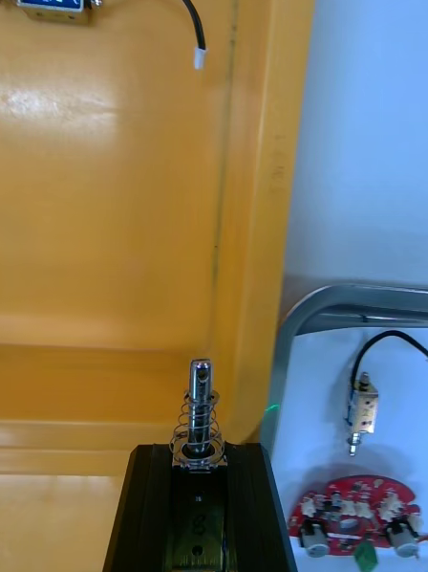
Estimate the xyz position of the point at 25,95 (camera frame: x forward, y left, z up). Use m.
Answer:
(0.185, 0.096, 0.097)

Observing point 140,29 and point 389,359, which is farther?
point 389,359

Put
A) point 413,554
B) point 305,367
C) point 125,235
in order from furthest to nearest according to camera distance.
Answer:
point 413,554 > point 305,367 > point 125,235

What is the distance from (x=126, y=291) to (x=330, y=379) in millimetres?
142

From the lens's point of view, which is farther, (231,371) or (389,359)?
(389,359)

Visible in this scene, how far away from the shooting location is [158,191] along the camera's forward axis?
20.5cm

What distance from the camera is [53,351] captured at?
22.0 centimetres

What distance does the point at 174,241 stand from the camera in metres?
0.21

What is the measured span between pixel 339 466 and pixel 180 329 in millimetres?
154

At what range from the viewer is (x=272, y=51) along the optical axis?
132 millimetres

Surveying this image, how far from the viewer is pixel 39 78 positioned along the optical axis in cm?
18.3

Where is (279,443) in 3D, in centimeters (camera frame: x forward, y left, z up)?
(25.8, -4.4, -10.7)

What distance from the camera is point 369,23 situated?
193 mm

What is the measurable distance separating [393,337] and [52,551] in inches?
11.11

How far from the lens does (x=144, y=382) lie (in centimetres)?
20.2

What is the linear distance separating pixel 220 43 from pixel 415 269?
0.17m

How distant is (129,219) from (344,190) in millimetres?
123

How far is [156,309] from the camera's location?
22.4 centimetres

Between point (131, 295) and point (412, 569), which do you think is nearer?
point (131, 295)

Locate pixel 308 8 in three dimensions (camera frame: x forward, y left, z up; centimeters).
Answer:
(12.9, -3.3, 9.7)

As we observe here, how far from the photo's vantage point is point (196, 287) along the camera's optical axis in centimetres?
22.2

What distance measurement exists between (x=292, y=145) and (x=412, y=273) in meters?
0.14

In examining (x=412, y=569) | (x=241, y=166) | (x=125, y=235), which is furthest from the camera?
(x=412, y=569)
